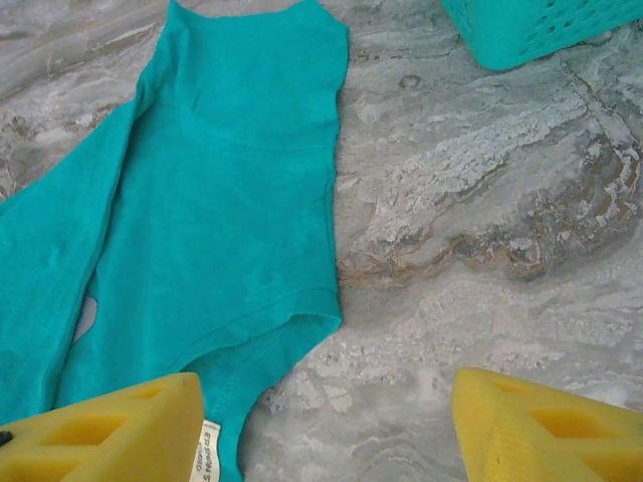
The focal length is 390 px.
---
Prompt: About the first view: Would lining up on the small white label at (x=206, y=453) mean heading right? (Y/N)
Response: N

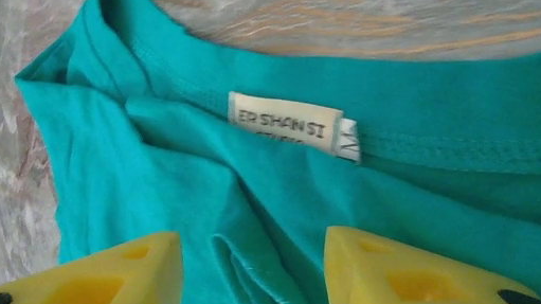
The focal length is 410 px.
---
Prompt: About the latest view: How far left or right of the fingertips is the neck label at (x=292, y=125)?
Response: right by 1.1 cm

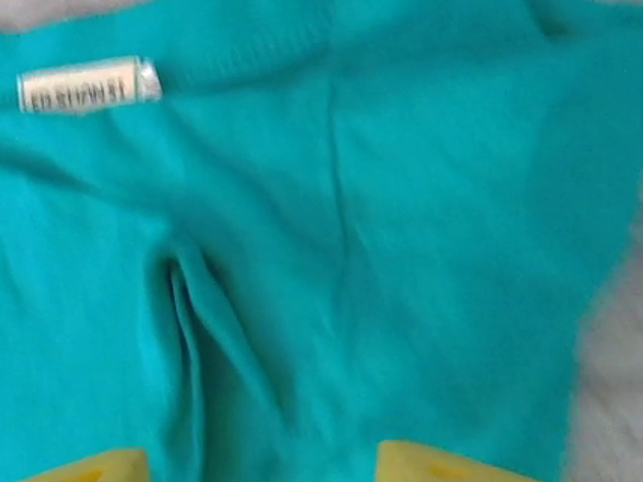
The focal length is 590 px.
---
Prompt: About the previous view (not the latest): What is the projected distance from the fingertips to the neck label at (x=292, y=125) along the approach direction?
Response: 3.1 cm

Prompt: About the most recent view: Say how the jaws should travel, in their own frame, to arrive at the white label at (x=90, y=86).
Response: left by 4.3 cm, up by 4.6 cm, forward by 8.3 cm

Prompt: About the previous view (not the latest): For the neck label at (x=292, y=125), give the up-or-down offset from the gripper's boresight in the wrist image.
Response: up by 1.4 cm

